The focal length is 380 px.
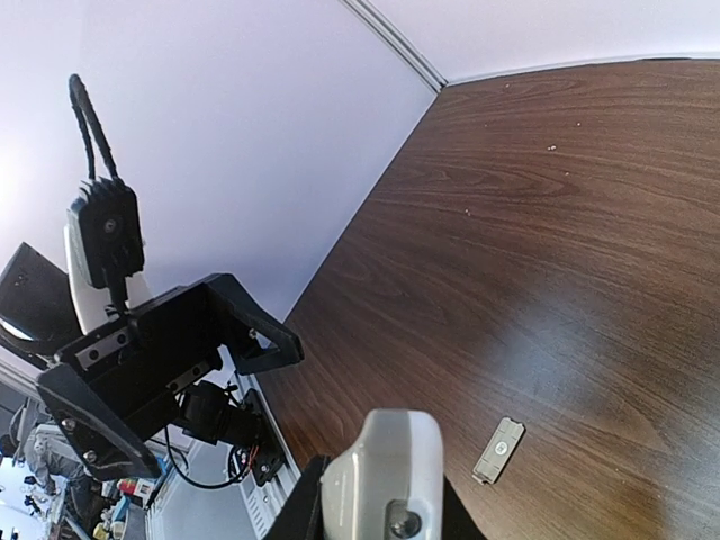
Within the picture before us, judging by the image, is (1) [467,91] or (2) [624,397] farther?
(1) [467,91]

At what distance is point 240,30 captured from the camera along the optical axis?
0.583 metres

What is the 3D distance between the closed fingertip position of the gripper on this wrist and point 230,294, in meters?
0.150

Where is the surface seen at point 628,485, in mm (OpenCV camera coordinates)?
(187, 155, 196)

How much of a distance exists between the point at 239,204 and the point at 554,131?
1.747 feet

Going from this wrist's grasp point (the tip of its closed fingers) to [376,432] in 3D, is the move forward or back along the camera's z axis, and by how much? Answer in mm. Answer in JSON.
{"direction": "back", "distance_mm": 32}

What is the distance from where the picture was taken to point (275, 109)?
0.653m

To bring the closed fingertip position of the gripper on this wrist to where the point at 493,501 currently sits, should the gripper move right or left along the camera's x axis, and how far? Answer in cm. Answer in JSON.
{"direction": "right", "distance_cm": 10.5}

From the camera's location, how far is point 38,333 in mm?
191

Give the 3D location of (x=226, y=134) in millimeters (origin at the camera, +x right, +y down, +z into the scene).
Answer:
(-247, -238, 624)

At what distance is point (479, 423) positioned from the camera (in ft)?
1.049

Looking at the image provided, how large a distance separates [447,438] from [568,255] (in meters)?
0.212

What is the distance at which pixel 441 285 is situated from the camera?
45.4 centimetres

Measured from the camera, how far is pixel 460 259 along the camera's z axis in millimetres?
453

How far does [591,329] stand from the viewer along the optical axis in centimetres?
28.5

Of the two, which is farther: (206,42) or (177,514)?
(177,514)

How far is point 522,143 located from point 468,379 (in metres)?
0.323

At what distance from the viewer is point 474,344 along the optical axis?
1.223ft

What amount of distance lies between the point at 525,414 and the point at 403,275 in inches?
10.60

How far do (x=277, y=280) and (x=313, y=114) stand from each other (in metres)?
0.330

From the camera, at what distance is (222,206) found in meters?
0.651

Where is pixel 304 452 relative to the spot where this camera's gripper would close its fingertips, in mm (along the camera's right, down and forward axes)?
(-84, 195, 378)

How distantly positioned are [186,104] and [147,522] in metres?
0.985

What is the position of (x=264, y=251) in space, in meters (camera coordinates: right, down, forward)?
(-0.190, -0.031, 0.706)

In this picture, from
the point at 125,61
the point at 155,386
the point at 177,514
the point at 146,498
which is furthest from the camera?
the point at 146,498

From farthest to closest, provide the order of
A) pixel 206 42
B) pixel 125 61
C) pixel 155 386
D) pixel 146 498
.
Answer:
pixel 146 498 > pixel 206 42 > pixel 125 61 > pixel 155 386

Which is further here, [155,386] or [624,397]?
[624,397]
